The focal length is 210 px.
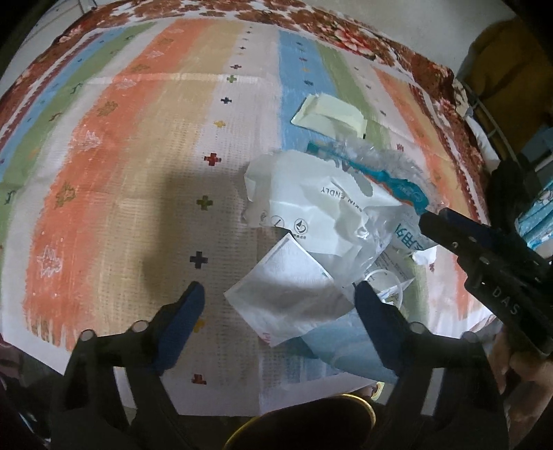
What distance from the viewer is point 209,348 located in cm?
15.8

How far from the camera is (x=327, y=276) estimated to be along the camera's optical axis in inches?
4.93

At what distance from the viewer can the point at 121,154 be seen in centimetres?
19.2

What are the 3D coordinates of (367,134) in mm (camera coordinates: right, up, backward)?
(160, 172, -336)

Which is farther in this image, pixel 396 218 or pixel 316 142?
pixel 316 142

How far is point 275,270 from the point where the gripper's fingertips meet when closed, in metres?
0.009

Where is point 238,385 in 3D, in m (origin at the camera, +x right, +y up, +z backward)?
(-0.037, -0.141, -0.152)

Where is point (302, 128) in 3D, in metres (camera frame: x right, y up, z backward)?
(0.034, 0.147, -0.286)

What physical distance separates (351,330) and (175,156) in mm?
243

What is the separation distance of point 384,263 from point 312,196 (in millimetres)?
117

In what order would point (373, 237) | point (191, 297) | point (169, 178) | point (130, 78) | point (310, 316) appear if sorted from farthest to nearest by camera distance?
point (130, 78), point (169, 178), point (373, 237), point (310, 316), point (191, 297)

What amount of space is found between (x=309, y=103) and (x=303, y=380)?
1.161 ft

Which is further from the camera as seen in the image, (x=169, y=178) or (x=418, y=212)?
(x=169, y=178)

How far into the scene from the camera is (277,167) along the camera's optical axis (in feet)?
0.467

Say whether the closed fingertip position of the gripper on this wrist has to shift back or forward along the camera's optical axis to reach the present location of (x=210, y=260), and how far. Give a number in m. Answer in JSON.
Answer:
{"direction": "forward", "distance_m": 0.057}

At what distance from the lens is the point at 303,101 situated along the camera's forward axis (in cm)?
30.6

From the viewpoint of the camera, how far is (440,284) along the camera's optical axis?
274 millimetres

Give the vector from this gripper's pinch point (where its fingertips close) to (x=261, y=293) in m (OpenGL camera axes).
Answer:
(-0.013, -0.010, -0.015)

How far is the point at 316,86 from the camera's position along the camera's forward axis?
0.345 meters

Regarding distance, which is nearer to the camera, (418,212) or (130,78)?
(418,212)

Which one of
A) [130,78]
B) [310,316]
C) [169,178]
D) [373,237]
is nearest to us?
[310,316]

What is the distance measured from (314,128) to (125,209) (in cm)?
26.9

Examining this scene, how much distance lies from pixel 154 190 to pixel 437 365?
25.2cm

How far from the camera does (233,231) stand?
204mm

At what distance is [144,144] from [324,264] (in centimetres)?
24.1

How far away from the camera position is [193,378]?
144 millimetres

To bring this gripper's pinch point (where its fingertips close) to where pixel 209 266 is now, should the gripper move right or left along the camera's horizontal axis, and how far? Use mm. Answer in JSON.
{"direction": "left", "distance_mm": 64}
